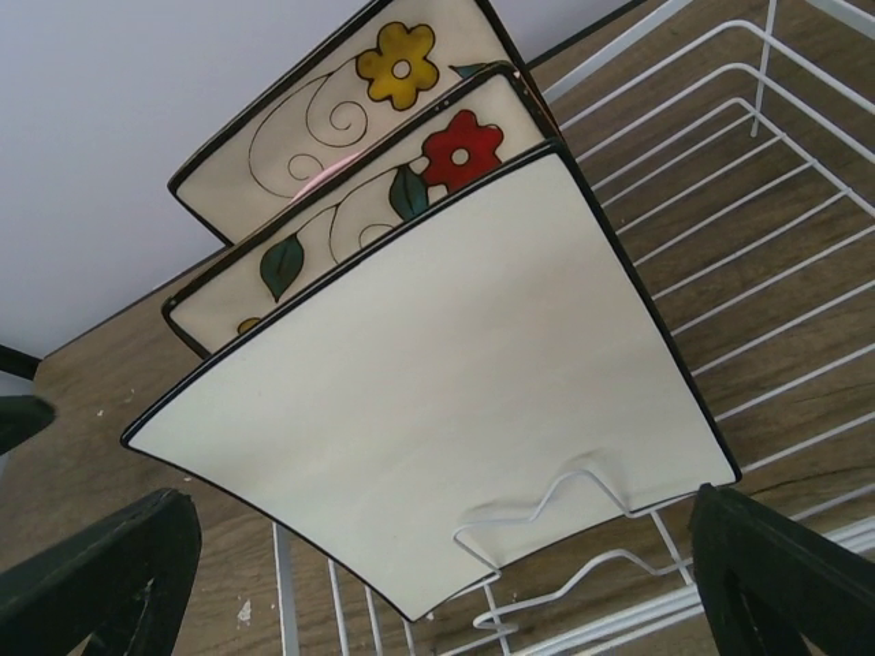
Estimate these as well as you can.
* **end effector lateral offset to the plain plate @ (438, 424) (mm; use signs: + is right):** -2
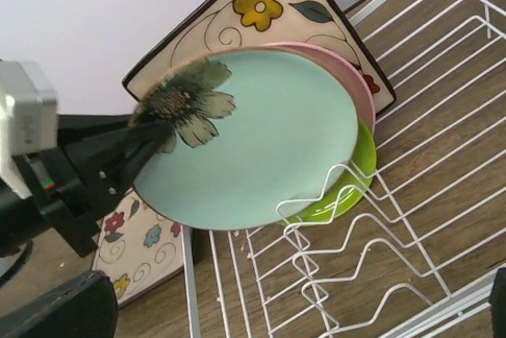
* **end effector lateral offset to the round mint-green plate @ (256, 149) (mm; use signs: + is right):** -40
